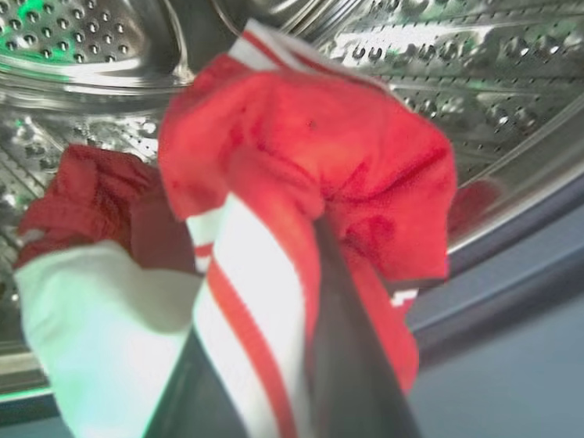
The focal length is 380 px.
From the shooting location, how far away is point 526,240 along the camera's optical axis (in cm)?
14.4

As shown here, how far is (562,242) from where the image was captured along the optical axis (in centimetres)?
13.5

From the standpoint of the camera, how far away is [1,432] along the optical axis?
5.20 inches

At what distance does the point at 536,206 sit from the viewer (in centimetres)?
14.6

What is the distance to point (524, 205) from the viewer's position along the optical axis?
0.15m

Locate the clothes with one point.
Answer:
(302, 147)

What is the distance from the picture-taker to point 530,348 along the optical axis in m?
0.14

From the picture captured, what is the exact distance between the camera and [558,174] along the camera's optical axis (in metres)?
0.14

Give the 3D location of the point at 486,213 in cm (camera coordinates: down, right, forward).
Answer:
(-0.2, 8.1, 16.1)

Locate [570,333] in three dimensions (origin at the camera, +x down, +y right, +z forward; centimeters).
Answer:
(3.8, 9.2, 13.0)

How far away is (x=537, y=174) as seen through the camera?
0.503 ft
